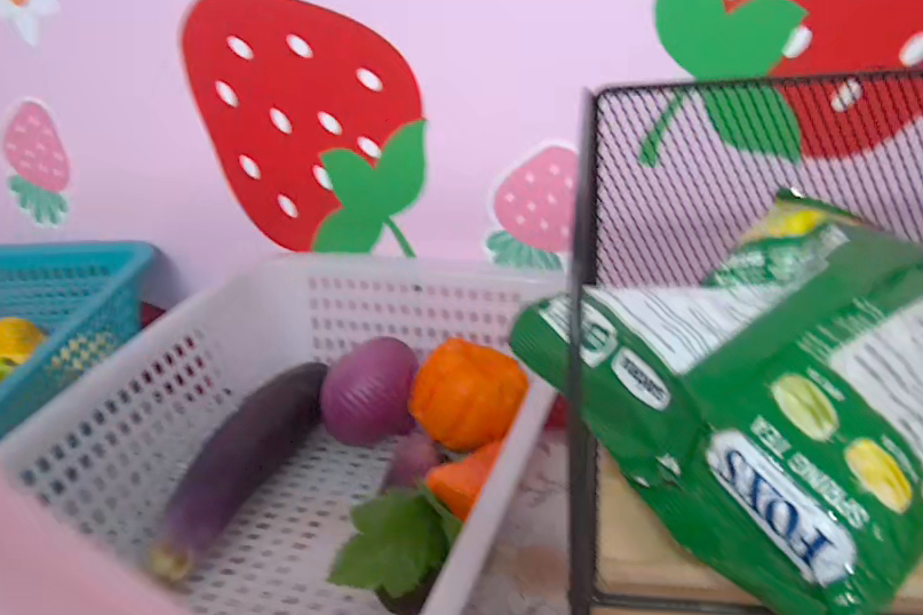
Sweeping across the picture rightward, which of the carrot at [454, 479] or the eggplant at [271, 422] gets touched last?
the carrot
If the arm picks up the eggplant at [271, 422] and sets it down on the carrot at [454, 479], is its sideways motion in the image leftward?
no
